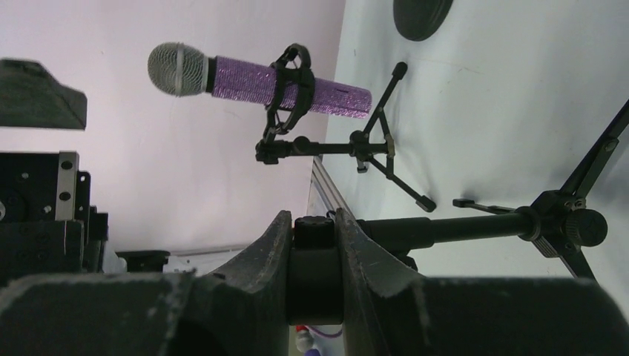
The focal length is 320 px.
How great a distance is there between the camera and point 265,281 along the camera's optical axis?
7.0 cm

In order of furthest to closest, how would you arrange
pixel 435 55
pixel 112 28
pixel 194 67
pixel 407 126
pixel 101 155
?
pixel 101 155 > pixel 112 28 > pixel 407 126 > pixel 435 55 > pixel 194 67

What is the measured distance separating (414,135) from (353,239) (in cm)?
33.6

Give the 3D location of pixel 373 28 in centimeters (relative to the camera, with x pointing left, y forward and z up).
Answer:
(-9.0, 50.6, 24.0)

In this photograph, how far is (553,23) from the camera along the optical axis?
0.24 m

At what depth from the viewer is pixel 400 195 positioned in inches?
17.61

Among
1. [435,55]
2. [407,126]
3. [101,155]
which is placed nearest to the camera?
[435,55]

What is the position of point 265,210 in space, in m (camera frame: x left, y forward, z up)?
(0.143, 0.880, -0.085)

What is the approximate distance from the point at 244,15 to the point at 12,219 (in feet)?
1.81

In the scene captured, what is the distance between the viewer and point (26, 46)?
554mm

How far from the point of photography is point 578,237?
0.19 m

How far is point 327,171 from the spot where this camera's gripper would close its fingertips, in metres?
0.60

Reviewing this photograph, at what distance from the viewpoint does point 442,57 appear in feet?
1.17

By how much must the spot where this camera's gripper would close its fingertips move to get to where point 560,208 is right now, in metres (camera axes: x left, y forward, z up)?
(-0.153, 0.049, -0.001)

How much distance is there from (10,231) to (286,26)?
0.60m

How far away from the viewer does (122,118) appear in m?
0.66

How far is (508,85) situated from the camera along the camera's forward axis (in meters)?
0.28

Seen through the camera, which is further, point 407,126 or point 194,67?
point 407,126

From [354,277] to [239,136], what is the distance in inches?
27.79

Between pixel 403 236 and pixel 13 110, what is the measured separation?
0.714ft

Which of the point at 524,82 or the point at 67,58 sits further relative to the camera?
the point at 67,58

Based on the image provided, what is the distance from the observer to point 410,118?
420 mm

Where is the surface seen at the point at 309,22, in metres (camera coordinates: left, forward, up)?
(0.016, 0.662, 0.327)

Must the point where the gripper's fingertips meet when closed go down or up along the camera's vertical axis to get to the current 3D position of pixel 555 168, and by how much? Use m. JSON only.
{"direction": "up", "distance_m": 0.025}

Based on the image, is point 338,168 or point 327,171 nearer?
point 338,168

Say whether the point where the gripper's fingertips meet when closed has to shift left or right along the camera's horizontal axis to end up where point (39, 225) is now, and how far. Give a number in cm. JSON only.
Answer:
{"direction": "left", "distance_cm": 16.2}

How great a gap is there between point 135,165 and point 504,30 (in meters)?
0.73
